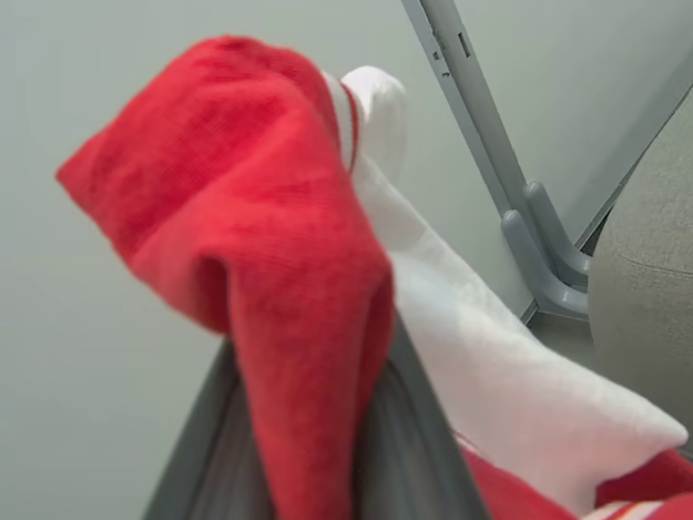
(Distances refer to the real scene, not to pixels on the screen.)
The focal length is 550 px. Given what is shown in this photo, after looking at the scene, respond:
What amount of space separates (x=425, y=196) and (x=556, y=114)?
31.3 centimetres

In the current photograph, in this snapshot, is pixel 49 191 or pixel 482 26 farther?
pixel 482 26

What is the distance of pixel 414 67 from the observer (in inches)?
26.40

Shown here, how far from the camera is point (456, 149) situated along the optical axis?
73.9cm

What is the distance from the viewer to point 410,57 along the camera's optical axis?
2.176ft

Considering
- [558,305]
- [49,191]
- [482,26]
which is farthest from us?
[558,305]

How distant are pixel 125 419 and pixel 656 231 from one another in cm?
51.5

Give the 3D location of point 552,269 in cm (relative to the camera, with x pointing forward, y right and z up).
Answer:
(89.0, 32.8, -1.3)

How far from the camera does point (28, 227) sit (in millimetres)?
420

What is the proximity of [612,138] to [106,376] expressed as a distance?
897 mm

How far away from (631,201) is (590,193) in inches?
16.52

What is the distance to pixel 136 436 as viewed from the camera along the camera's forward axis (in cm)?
51.1

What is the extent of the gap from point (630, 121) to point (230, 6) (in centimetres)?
79.9

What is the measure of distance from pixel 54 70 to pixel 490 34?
579mm

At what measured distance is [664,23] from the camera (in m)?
1.028

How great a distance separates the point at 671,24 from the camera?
104.4 cm

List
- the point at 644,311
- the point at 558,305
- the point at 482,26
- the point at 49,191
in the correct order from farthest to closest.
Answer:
the point at 558,305 > the point at 482,26 > the point at 644,311 > the point at 49,191

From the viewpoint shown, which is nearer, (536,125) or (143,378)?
(143,378)

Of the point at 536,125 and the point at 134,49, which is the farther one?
the point at 536,125

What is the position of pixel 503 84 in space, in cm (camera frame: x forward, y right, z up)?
(77.8, 22.8, 25.5)

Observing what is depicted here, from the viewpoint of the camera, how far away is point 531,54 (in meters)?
0.805

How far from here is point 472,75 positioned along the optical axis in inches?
29.08

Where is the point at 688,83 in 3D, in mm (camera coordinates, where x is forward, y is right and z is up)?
(1117, 701, 363)
